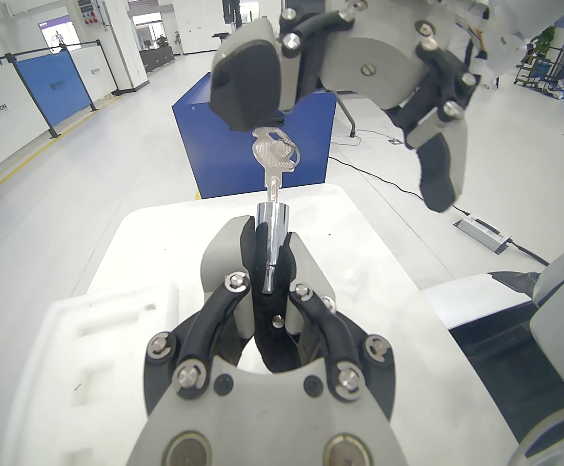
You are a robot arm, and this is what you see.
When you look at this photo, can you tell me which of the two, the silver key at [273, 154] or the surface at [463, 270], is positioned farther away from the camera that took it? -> That would be the surface at [463, 270].
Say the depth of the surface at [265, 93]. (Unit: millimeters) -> About 112 millimetres from the camera.
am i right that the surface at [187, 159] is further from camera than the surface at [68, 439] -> yes
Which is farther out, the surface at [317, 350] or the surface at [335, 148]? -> The surface at [335, 148] is more distant.
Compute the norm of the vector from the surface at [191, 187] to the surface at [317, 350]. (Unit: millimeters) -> 1880 millimetres
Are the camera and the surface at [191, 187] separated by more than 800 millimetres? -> yes
